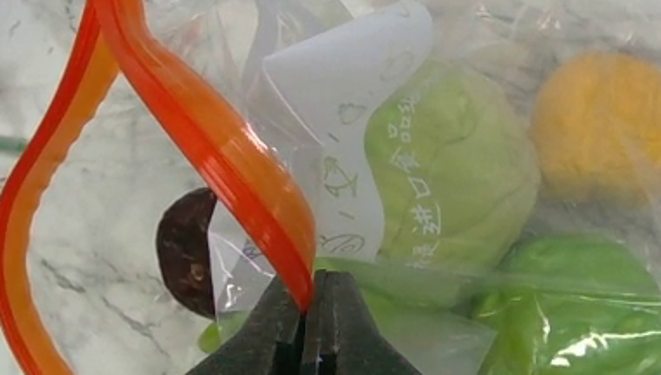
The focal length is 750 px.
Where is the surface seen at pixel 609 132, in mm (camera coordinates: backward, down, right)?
(-278, -20, 105)

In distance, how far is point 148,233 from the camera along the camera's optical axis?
372 mm

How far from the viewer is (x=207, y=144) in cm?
12.2

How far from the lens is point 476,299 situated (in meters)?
0.261

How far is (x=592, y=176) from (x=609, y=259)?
1.26 inches

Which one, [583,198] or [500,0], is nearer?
[583,198]

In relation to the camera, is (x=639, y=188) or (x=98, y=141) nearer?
(x=639, y=188)

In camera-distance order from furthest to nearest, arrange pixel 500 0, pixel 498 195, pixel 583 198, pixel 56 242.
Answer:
pixel 56 242 → pixel 500 0 → pixel 583 198 → pixel 498 195

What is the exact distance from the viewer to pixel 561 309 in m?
0.259

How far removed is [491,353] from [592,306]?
0.039m

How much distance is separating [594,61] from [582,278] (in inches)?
3.49

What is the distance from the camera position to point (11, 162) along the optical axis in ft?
1.315

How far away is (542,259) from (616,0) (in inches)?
4.98

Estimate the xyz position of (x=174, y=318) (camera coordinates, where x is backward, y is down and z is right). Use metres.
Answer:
(-0.358, 0.062, -0.074)

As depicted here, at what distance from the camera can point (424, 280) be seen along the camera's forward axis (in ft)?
0.804

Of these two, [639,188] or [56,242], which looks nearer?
[639,188]

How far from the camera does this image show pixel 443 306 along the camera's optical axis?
253 mm

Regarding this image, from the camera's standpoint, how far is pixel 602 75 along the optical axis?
0.289 metres

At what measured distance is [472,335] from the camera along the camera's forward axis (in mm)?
255

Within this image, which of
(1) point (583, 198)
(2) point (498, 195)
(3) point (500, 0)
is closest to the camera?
(2) point (498, 195)

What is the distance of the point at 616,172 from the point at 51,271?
0.273 metres

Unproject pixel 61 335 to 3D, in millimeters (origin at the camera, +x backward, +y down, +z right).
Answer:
(-372, 73, -132)
